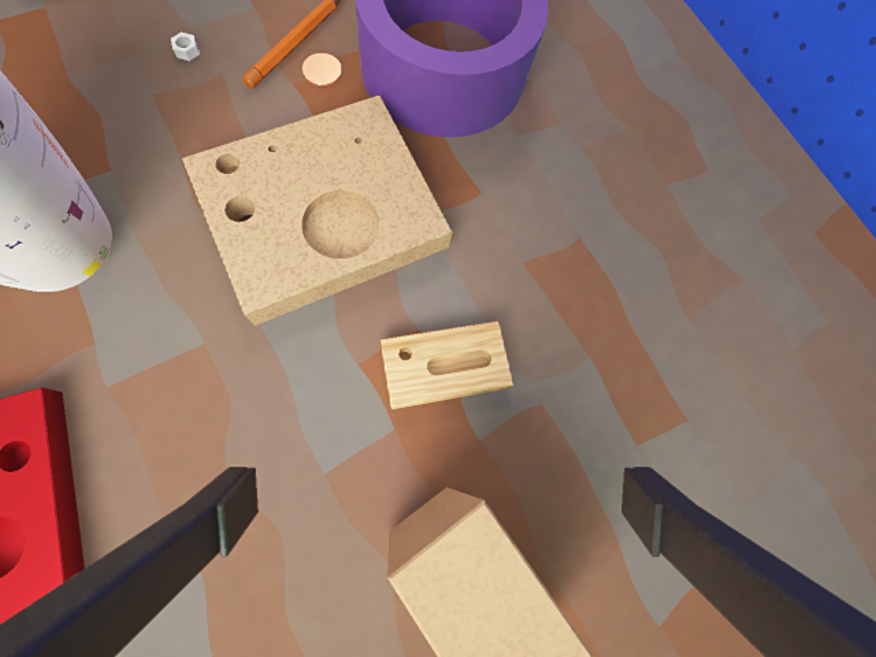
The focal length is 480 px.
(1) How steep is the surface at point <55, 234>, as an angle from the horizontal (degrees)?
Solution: 81
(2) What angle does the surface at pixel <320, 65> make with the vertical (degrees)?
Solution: 90
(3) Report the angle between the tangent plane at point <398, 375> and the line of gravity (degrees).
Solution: 90
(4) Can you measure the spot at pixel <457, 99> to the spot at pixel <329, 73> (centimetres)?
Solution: 8.9
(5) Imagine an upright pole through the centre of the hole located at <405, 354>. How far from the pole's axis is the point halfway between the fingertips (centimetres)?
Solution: 6.0
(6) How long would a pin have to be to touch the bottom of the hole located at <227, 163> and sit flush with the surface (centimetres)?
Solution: 1.0
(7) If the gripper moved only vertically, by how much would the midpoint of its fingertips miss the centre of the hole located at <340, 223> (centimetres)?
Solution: 13.2
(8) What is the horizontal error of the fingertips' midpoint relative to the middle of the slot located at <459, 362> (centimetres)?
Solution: 5.9
